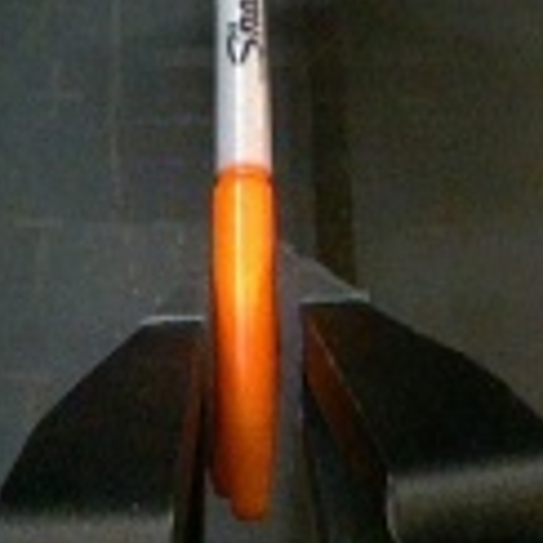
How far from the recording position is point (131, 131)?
246 millimetres

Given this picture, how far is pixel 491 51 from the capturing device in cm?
25.7

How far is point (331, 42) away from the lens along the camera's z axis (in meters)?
0.26

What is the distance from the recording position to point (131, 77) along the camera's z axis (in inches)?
9.85

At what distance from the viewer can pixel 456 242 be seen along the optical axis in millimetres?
243

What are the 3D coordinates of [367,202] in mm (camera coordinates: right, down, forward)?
(33, -18, 245)

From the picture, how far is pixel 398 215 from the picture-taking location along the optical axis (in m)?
0.24

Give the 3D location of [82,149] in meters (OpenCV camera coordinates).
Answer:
(-0.068, -0.033, 0.244)

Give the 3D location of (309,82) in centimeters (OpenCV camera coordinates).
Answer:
(1.4, -5.2, 25.3)

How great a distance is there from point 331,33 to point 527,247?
0.292ft

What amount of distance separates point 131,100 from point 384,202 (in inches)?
3.73

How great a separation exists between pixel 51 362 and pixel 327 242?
0.10 m

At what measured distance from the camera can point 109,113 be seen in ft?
0.81

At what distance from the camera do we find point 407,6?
10.22 inches

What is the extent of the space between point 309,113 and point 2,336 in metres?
0.12

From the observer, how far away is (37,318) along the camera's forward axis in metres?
0.23
